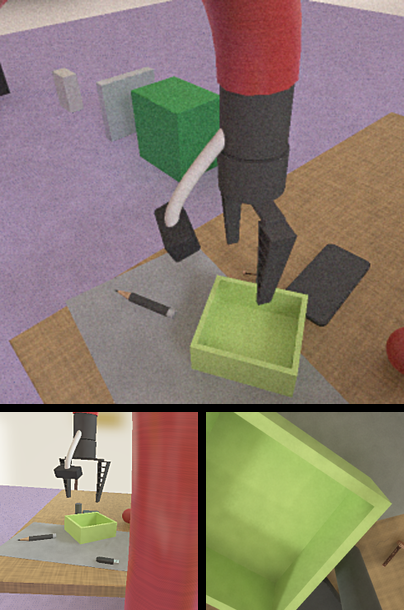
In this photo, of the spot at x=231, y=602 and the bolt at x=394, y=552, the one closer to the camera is the spot at x=231, y=602.
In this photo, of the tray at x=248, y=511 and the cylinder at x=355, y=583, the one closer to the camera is the cylinder.
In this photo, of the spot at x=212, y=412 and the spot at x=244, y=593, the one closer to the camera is the spot at x=212, y=412.
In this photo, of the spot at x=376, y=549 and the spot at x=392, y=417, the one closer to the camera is the spot at x=392, y=417.
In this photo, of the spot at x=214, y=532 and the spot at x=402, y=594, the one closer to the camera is the spot at x=214, y=532.
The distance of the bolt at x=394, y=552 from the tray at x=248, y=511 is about 11.7 centimeters.
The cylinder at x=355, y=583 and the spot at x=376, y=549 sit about 5.4 centimeters from each other.
